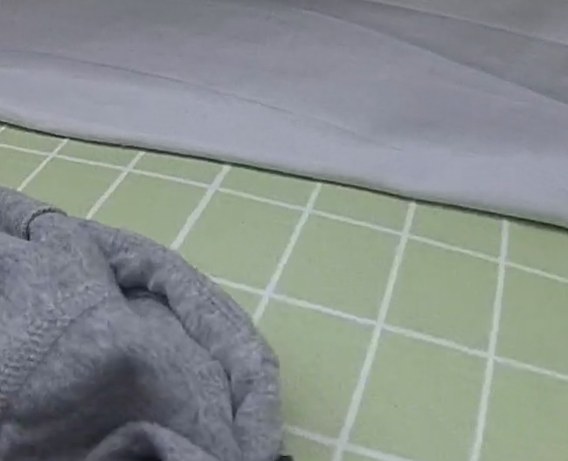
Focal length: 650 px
1. camera to the spot at (61,12) longer than camera to the spot at (273,166)? True or false?
True.
2. Compute the depth of the spot at (441,372) in camera coordinates. Measure in centimetres.
19.5 cm.
3. How far back from the lens is the spot at (113,168)? Measure in centimetres.
26.6 cm.
4. Depth of the spot at (464,337) from the viewer? Measure in centimetres.
20.6 cm.
5. Guess how far the spot at (91,214) is from the lens. Measure in centimetres.
24.4 cm.
